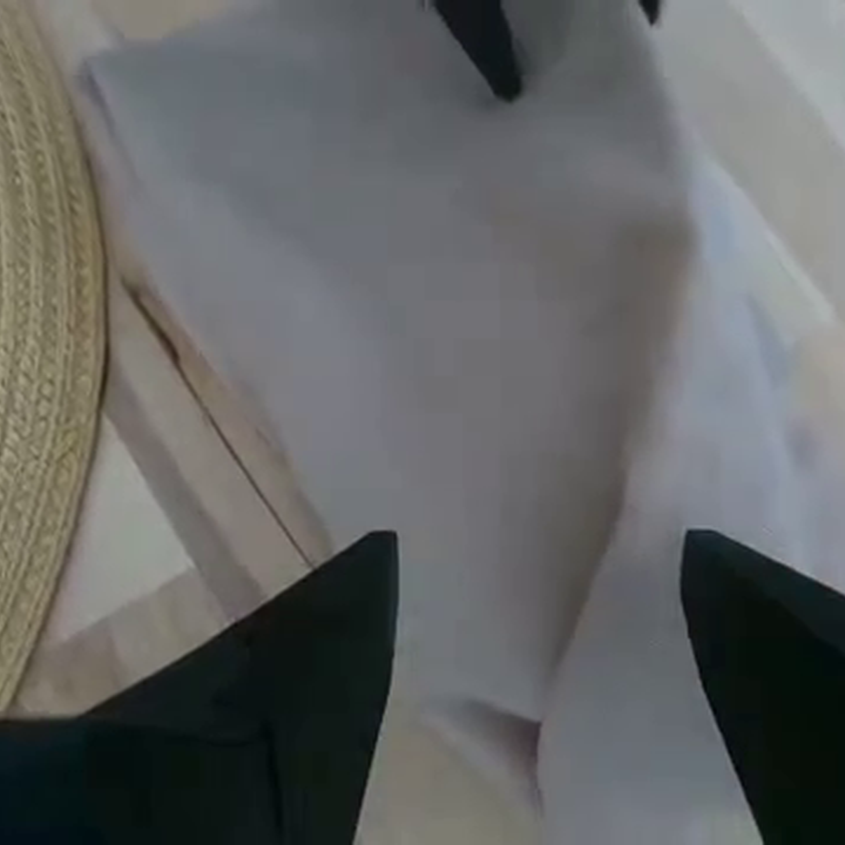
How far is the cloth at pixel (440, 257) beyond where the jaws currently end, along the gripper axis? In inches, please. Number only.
3.6
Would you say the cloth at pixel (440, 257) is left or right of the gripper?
left
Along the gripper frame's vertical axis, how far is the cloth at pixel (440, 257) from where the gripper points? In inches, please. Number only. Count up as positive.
1.1
